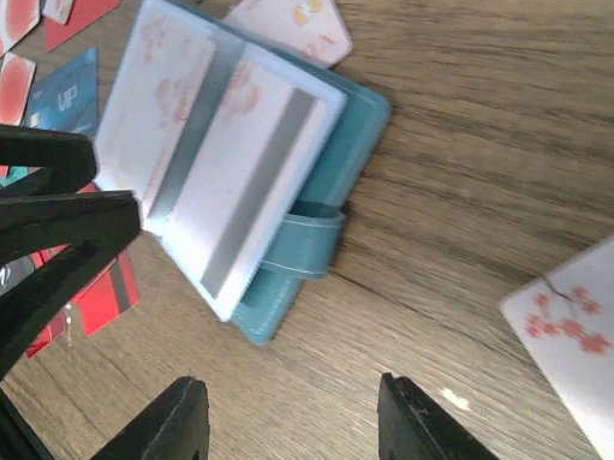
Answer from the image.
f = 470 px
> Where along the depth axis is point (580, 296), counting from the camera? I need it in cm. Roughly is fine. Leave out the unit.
13
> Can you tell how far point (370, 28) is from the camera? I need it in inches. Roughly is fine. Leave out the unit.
7
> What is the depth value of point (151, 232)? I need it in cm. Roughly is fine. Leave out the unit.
22
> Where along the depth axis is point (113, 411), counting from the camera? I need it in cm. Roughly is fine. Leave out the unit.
24
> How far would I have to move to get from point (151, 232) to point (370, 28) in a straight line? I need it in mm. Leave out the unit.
129
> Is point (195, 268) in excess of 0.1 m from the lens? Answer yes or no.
yes
